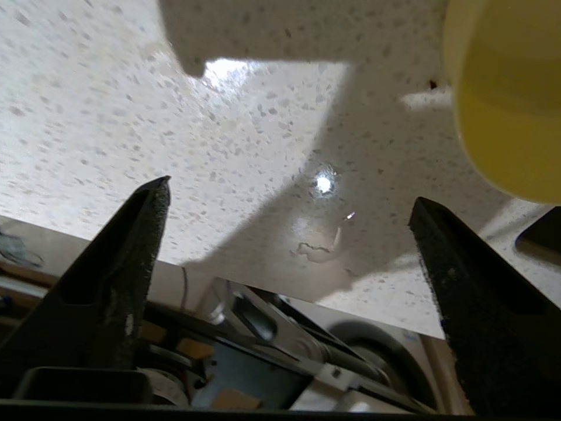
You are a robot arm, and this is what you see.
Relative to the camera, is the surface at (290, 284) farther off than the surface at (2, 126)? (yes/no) yes
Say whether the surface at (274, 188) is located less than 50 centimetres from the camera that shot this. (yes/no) yes
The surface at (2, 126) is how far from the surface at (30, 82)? approx. 3.0 centimetres
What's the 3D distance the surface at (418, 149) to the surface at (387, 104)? approx. 3.3 centimetres
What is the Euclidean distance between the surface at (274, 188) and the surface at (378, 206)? approx. 6.1 centimetres
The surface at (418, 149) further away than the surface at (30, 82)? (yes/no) yes
